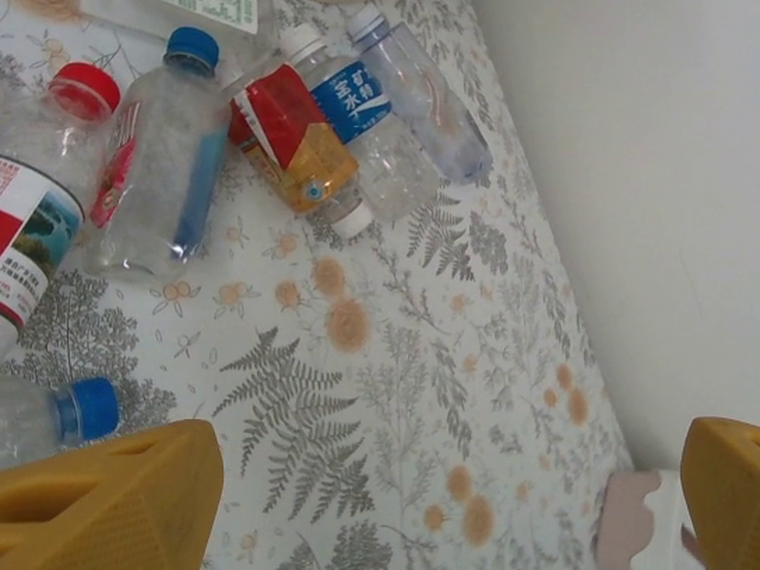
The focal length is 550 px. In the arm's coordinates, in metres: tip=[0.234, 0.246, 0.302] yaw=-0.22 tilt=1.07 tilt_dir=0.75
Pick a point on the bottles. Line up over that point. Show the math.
Bottles: pixel (301, 144)
Going straight down, the gripper lands at: (55, 446)
Gap right in the image ≈ 0.089 m
Gap up in the image ≈ 0.191 m
Image right, in the arm's axes = (cos(yaw), sin(yaw)) = (cos(-0.22), sin(-0.22)) = (0.976, -0.218)
Image up, in the arm's axes = (-sin(yaw), cos(yaw)) = (0.218, 0.976)
Move = gap right × image right + gap up × image up = 0.089 × (0.976, -0.218) + 0.191 × (0.218, 0.976) = (0.129, 0.167) m
New position = tip + move = (0.234, 0.246) + (0.129, 0.167) = (0.363, 0.413) m
Distance to move = √(0.129² + 0.167²) = 0.211 m
Lined up to begin with (within 0.02 m)? 0.211 ≥ 0.02, so no
